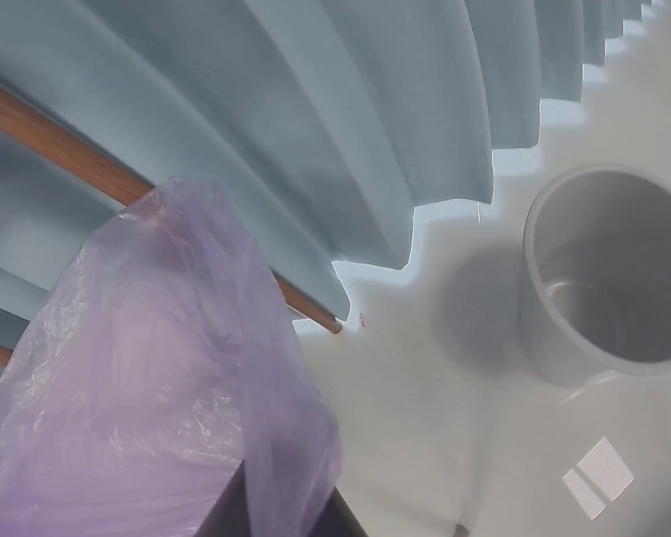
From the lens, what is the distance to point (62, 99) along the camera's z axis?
0.157m

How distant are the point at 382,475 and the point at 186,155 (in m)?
0.530

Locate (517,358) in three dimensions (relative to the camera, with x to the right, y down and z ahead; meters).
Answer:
(0.295, 0.136, 0.445)

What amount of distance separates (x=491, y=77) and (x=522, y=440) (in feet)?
1.883

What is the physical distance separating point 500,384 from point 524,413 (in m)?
0.060

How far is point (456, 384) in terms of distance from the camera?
0.461 m

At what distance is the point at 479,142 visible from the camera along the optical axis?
45.0 cm

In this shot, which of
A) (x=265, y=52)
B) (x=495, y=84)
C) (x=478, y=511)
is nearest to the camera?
(x=265, y=52)

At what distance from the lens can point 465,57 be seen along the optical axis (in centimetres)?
34.2

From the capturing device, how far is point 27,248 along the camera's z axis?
0.751ft

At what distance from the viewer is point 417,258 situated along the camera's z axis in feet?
1.941

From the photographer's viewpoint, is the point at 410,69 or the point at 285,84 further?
the point at 410,69

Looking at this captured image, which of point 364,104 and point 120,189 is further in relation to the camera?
point 364,104

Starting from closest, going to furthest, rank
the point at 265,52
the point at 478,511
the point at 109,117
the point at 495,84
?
1. the point at 109,117
2. the point at 265,52
3. the point at 478,511
4. the point at 495,84

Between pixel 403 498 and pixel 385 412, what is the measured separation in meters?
0.143

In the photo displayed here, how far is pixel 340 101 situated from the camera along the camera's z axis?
1.092 feet

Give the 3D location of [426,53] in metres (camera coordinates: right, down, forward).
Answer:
(0.127, -0.277, 0.349)

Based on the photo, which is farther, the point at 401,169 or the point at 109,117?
the point at 401,169

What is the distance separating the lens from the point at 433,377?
0.480 meters

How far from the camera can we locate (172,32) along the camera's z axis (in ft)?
0.759

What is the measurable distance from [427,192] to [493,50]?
272 mm

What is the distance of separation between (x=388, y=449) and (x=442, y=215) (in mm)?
446

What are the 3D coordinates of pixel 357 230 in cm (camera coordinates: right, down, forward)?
(3.5, -5.8, 47.3)
